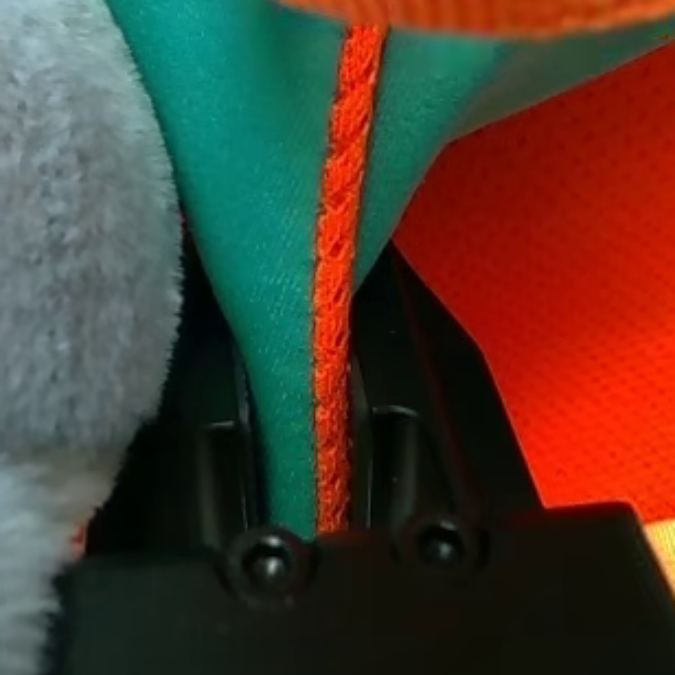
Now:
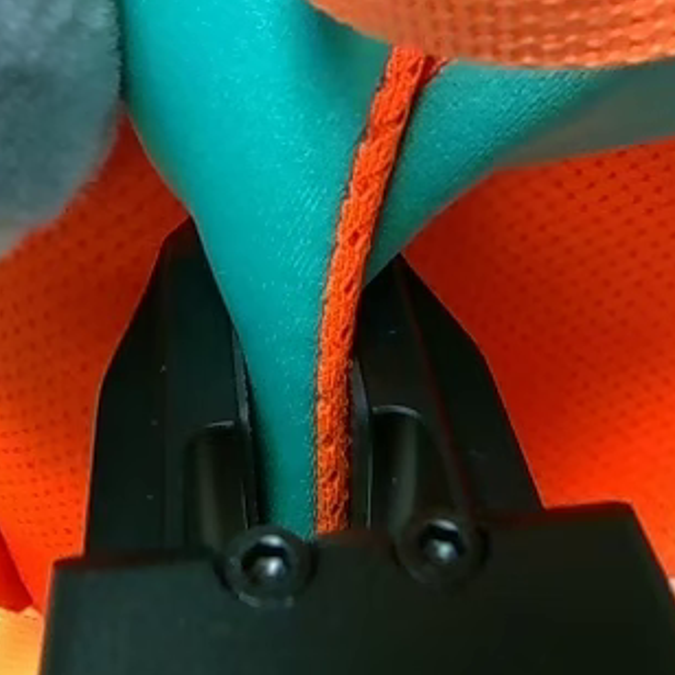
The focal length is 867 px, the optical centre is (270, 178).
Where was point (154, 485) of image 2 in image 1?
on the gripper
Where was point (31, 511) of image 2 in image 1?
out of view
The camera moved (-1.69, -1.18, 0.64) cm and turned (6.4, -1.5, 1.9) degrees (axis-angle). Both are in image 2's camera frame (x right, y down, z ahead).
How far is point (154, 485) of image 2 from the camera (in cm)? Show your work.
In image 1: it moves with the camera, so can't triangulate
Depth by eye ≈ 8.0 cm
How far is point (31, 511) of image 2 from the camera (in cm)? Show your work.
In image 1: out of view, so can't triangulate
Depth by eye ≈ 12.8 cm
